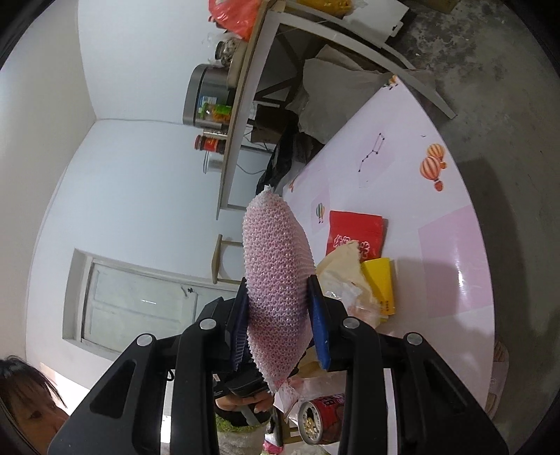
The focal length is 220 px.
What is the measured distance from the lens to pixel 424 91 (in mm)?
462

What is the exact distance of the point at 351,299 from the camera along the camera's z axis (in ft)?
0.74

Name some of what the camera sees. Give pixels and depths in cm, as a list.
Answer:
- table [455,245]: 15.3 cm
- red packet [354,228]: 30.4 cm

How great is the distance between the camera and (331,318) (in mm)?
78

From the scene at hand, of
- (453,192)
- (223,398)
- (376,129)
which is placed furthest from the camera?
(376,129)

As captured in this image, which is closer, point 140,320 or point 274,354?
point 274,354

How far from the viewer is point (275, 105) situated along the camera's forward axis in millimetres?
1718

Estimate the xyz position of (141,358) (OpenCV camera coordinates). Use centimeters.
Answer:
(-4.7, 4.3, 5.3)

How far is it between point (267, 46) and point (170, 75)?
182.1 cm

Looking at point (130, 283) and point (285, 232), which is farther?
point (130, 283)

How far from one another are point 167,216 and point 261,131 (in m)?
1.07

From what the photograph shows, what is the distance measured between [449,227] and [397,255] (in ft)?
0.25

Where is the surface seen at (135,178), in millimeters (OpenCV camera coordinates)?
(-1401, -525, 1739)

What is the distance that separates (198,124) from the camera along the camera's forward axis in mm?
730

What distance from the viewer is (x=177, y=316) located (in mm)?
1643

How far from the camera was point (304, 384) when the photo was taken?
0.897ft

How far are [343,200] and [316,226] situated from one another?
4.51 inches

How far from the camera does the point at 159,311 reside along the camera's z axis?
160.4 centimetres
